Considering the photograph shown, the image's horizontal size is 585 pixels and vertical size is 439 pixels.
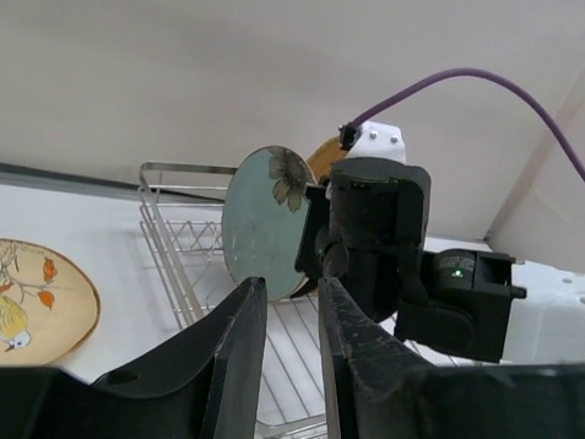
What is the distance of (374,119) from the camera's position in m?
0.838

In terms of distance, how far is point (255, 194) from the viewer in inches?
25.98

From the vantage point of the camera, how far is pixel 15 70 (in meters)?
0.634

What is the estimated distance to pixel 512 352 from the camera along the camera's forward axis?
32.0 centimetres

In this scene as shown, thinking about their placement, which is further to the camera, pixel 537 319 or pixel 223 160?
pixel 223 160

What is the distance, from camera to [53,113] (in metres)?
0.678

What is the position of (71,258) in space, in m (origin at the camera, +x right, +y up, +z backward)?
(-0.274, -0.048, -0.601)

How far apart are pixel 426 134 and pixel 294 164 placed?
376mm

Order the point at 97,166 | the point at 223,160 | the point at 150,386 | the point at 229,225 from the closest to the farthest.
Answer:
the point at 150,386 < the point at 229,225 < the point at 97,166 < the point at 223,160

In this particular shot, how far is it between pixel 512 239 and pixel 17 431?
45.40 inches

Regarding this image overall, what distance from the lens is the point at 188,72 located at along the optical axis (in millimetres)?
699

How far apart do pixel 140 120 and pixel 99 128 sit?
5.8 cm

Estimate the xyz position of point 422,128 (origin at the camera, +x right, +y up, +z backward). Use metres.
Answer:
(0.240, 0.168, -0.879)

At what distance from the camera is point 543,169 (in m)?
1.003

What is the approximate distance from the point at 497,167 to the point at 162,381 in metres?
1.040

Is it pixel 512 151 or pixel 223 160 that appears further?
pixel 512 151

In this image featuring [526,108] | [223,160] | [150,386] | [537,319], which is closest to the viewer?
[150,386]

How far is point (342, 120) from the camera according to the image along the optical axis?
0.821 m

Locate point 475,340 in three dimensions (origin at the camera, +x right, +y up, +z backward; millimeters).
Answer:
(127, -84, -325)

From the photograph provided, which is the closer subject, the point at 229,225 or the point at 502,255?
the point at 502,255

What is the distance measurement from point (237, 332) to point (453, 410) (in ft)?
0.234

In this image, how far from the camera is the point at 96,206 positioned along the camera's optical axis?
703 mm

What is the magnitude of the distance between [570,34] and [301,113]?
0.523 m
